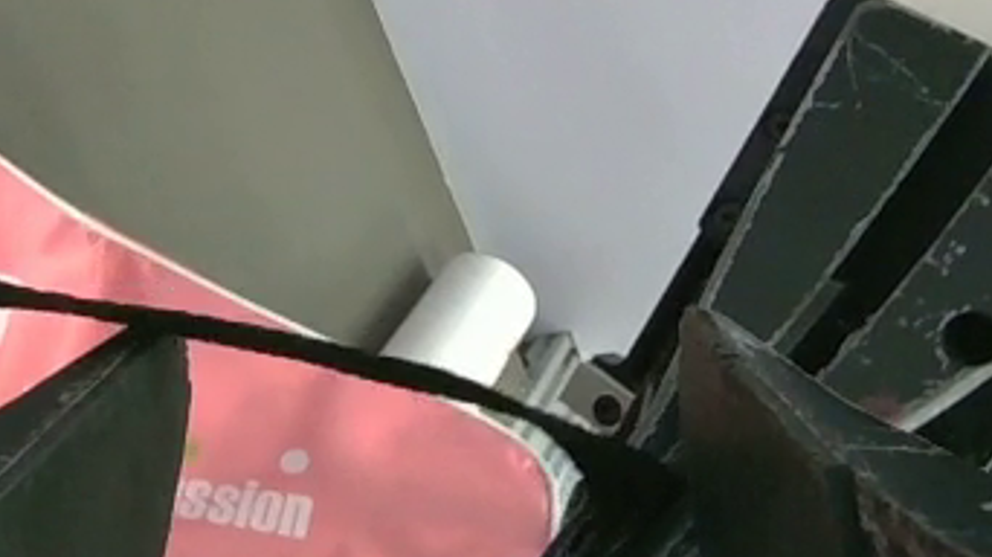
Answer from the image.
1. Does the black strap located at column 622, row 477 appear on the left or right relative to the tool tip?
Right
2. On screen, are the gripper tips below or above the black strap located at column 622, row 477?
Above
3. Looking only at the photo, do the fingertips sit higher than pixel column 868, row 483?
Yes
